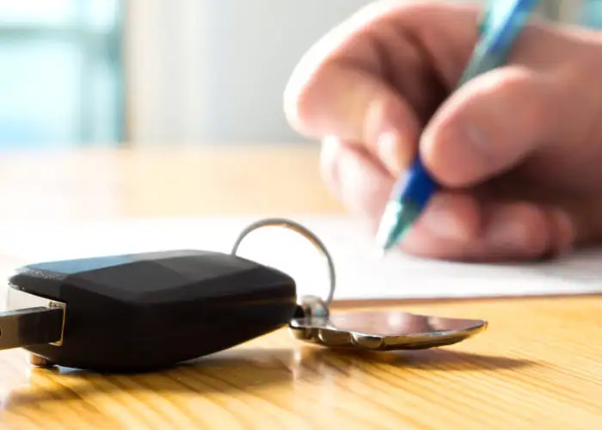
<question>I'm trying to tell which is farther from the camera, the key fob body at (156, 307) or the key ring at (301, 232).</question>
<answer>the key ring</answer>
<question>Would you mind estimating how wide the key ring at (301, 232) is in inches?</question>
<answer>0.9 inches</answer>
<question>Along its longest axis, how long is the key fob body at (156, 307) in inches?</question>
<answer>2.2 inches</answer>
